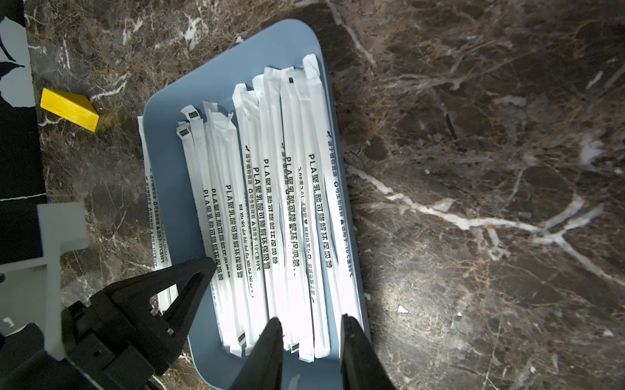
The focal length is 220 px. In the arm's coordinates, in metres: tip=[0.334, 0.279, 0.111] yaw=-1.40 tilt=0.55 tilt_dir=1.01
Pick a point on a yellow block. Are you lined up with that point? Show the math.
Yellow block: at (70, 106)
Where the gripper would land: (357, 255)
Offset right in the image: about -0.388 m
Offset up in the image: about 0.146 m
Image right, in the arm's axes = (cos(yaw), sin(yaw)) = (cos(-1.40), sin(-1.40)) = (0.170, -0.985)
Image up, in the arm's axes = (-sin(yaw), cos(yaw)) = (0.985, 0.170)
Move = offset right * image right + offset up * image up = -0.388 * (0.170, -0.985) + 0.146 * (0.985, 0.170) = (0.078, 0.407) m
New position = tip + move = (0.334, 0.279) + (0.078, 0.407) = (0.412, 0.686) m
Length of the move = sqrt(0.078^2 + 0.407^2) = 0.414 m
Lined up (within 0.02 m)? 0.414 >= 0.02, so no
